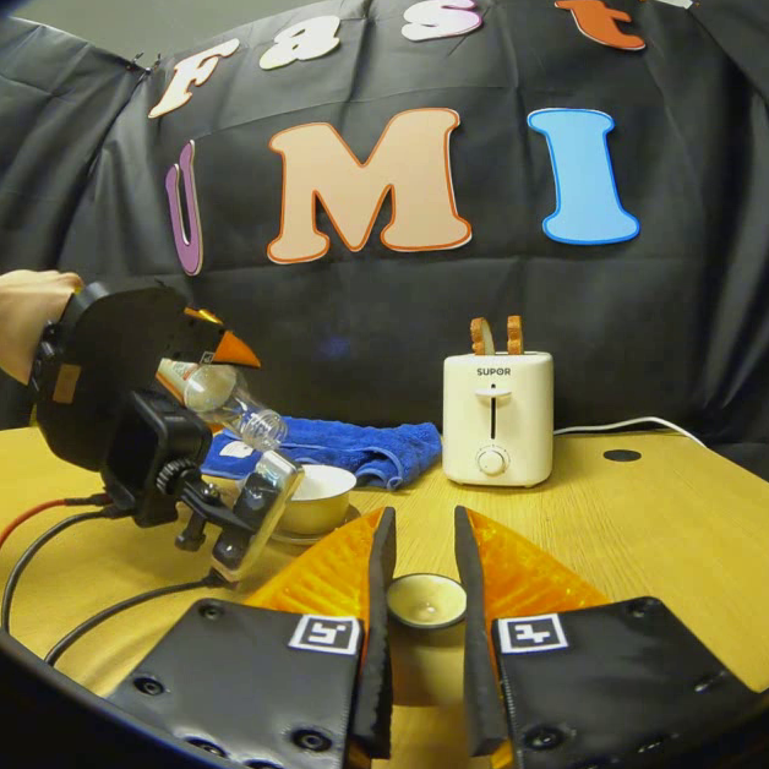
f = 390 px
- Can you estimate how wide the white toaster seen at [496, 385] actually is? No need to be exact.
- I'd put it at 5 inches.
